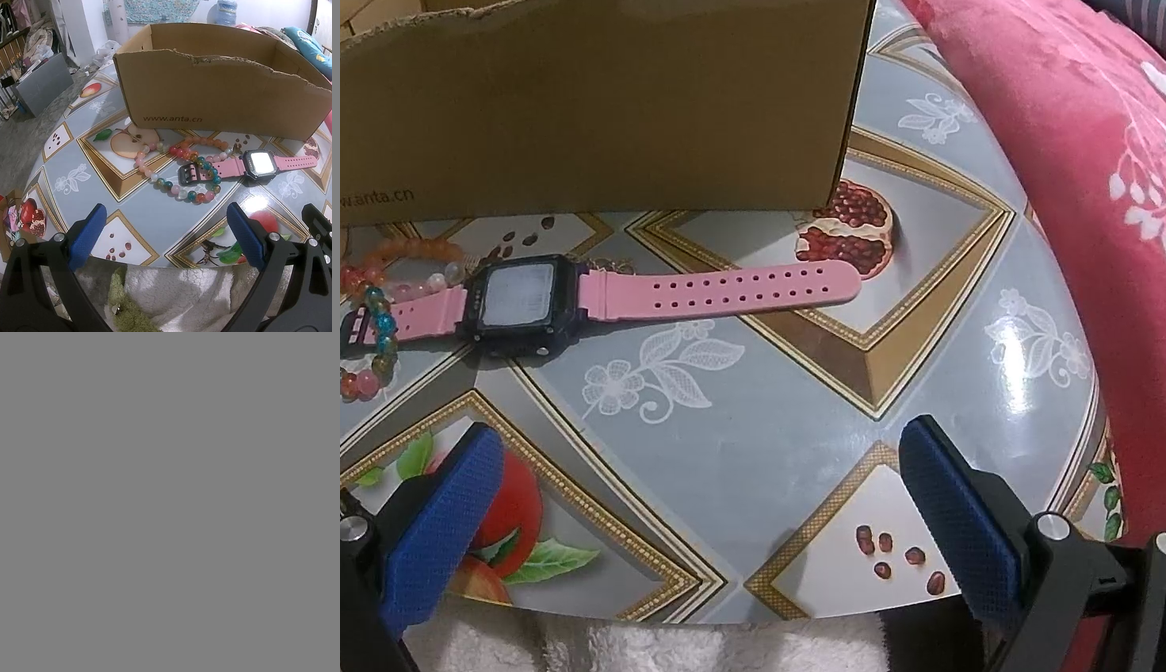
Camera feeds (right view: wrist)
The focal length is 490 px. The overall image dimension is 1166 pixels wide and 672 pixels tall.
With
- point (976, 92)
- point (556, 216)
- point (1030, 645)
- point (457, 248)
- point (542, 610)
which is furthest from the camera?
point (976, 92)

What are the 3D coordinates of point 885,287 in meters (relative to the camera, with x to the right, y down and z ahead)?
(0.056, -0.020, 0.200)

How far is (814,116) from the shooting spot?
17.3cm

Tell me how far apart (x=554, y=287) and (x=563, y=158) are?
0.06 m

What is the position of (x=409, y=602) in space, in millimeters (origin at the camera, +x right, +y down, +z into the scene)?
(-52, 45, 55)

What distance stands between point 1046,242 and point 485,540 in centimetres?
28.1

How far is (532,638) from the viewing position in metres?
0.13

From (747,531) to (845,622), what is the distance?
5.0cm

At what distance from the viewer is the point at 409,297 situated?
177 mm

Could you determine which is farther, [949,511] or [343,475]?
[343,475]

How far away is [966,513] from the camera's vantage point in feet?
0.27

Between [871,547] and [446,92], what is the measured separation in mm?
226

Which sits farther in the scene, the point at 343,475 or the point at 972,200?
the point at 972,200

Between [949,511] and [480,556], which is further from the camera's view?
[480,556]

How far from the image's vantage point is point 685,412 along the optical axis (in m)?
0.17

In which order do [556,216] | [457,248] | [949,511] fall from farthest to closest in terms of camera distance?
[556,216] > [457,248] > [949,511]

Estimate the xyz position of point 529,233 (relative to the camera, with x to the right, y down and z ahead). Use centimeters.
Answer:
(-10.4, -4.7, 20.6)

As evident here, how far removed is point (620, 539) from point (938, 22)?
0.45 m

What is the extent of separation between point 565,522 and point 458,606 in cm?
5.3

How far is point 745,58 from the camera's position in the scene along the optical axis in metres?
0.15

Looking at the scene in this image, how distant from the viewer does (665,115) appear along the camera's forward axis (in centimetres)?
16.9

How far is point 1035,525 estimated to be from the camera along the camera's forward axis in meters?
0.07

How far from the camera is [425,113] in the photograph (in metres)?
0.15
